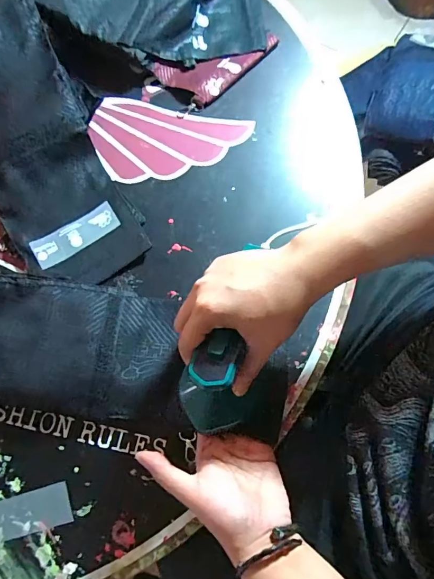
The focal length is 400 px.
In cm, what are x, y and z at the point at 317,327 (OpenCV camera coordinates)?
(11.2, 4.2, 44.1)

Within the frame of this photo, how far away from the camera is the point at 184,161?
511 mm

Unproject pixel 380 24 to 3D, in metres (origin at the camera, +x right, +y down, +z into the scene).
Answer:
(0.529, -0.854, 1.300)

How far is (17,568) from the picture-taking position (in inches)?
15.27

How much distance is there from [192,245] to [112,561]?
34.2 centimetres

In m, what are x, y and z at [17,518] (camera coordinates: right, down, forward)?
(-0.203, 0.234, 0.402)

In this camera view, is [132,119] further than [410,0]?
No

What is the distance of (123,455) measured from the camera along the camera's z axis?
41.3cm

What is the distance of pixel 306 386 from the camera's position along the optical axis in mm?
427

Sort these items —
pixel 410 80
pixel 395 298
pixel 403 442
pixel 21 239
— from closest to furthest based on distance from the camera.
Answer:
pixel 403 442
pixel 395 298
pixel 21 239
pixel 410 80

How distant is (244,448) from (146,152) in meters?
0.376

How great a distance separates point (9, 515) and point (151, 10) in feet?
2.011

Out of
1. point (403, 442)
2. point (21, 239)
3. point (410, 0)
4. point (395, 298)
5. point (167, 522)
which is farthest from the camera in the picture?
point (410, 0)

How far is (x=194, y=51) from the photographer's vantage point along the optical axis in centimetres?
54.8

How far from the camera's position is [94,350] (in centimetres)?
42.4

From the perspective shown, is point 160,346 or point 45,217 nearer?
point 160,346

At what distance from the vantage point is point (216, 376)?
33.3 centimetres

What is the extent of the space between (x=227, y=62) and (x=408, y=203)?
0.349 meters

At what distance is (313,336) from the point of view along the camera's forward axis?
439mm

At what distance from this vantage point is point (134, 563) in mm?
384

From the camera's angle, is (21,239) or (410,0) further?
(410,0)

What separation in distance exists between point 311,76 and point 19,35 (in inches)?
14.72
